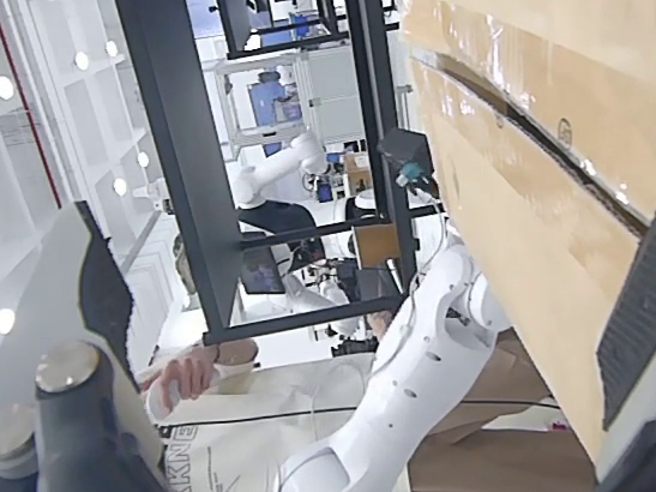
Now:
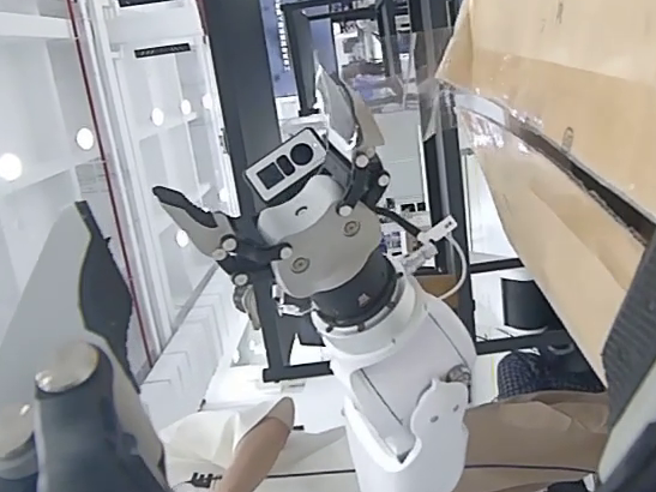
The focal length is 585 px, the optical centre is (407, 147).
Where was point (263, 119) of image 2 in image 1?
[182, 62]
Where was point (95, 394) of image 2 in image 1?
on the gripper
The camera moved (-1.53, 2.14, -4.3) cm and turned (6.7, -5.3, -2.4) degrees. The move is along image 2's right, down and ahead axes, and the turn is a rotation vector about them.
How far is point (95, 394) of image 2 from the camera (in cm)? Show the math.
In image 1: it moves with the camera, so can't triangulate
Depth ≈ 7.6 cm
